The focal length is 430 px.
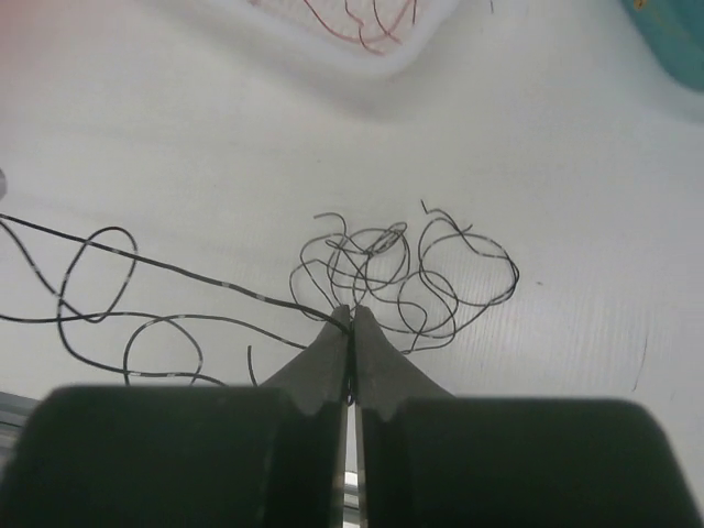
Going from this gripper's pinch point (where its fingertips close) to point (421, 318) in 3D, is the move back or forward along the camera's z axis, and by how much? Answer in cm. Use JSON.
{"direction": "forward", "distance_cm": 20.9}

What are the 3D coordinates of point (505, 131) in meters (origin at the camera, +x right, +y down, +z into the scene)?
(0.128, -0.116, 0.360)

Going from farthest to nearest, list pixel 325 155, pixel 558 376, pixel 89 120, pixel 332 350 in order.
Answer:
pixel 89 120, pixel 325 155, pixel 558 376, pixel 332 350

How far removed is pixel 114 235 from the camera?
40.4 centimetres

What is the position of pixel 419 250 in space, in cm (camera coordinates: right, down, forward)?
(5.6, -1.6, 36.3)

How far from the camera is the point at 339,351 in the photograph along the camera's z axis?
0.345 feet

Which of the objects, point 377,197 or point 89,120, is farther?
point 89,120

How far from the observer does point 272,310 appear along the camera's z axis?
1.239 ft

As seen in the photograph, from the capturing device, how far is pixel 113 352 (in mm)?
396

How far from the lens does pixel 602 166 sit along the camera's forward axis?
1.138 ft

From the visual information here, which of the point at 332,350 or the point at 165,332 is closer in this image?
the point at 332,350

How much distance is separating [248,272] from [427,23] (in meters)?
0.240

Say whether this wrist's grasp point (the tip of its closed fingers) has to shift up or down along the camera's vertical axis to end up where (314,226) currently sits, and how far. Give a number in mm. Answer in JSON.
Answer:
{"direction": "up", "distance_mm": 56}

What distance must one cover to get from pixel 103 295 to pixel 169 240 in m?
0.083

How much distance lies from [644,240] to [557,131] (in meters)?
0.112

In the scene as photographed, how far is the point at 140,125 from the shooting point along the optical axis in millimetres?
408

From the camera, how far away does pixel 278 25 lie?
0.285m

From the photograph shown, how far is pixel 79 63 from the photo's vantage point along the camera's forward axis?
16.64 inches

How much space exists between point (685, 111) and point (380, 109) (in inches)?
9.69

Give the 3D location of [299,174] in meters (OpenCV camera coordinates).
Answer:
(-0.048, -0.085, 0.383)

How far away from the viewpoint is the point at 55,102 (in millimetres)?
423

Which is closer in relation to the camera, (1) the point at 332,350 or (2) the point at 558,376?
(1) the point at 332,350

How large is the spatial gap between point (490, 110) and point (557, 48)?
0.249ft

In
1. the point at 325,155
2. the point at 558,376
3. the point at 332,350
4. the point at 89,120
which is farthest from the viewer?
the point at 89,120

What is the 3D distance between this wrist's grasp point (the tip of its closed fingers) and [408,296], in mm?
218

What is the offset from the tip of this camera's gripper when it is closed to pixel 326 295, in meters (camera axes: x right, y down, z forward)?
(-0.022, 0.004, 0.217)

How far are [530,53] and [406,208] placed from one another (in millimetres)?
169
